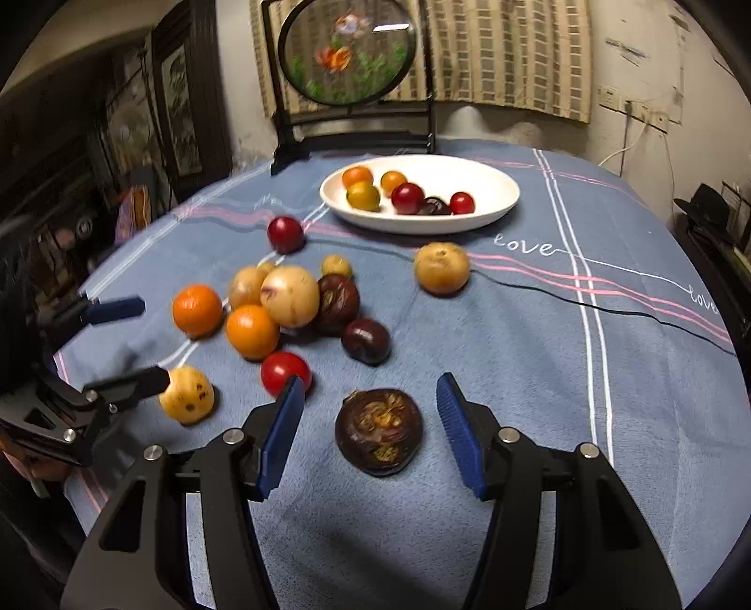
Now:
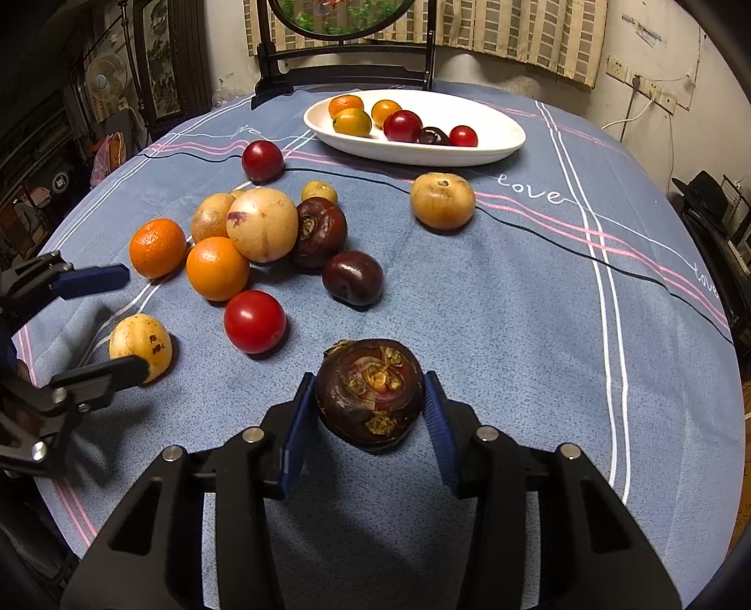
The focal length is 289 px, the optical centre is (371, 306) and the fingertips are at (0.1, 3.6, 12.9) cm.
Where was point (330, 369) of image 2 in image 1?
[346, 412]
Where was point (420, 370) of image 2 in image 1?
[418, 411]
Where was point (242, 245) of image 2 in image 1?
[274, 313]
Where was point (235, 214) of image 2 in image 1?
[268, 289]
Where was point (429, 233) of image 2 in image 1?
[431, 297]
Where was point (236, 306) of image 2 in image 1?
[270, 363]
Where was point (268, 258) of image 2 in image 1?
[295, 325]
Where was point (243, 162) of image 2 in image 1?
[269, 235]
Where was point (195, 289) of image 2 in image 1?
[235, 348]
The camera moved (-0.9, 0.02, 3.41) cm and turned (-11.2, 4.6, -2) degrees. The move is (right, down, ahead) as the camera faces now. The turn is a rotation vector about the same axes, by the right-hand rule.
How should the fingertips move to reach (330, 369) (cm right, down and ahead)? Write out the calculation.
In image 1: (346, 412)
Lens distortion: too large to triangulate
Depth ≈ 11.0 cm
Right of the camera = (x - centre x) · depth / focal length = (330 - 371) · 11.0 / 289 = -1.6 cm
Down from the camera = (y - centre y) · depth / focal length = (369 - 306) · 11.0 / 289 = 2.4 cm
Offset = (right, down, depth) - fingertips = (-1.6, 2.4, 11.0) - (0.1, 3.6, 12.9) = (-1.7, -1.2, -1.9) cm
Between the fingers? maybe
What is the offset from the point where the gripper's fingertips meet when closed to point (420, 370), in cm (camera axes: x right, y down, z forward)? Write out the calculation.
In image 1: (418, 411)
Lens distortion: small
With the camera's turn undone = (418, 411) rotated by (11.2, -4.6, 2) degrees = (390, 351)
Disparity in x = 390 - 420 = -30 px
Pixels from centre = 390 - 371 = 19 px
Depth = (focal length · move right - pixels from centre · move ahead) / disparity = (289 · (-0.9) - 19 · 3.41) / (-30) = (-260.1 - 64.79) / (-30) = -324.89 / (-30) = 10.8 cm
Right of the camera = (x - centre x) · depth / focal length = (420 - 371) · 10.8 / 289 = 1.8 cm
Down from the camera = (y - centre y) · depth / focal length = (370 - 306) · 10.8 / 289 = 2.4 cm
Offset = (right, down, depth) - fingertips = (1.8, 2.4, 10.8) - (0.1, 3.6, 12.9) = (1.7, -1.2, -2.1) cm
Between the fingers? maybe
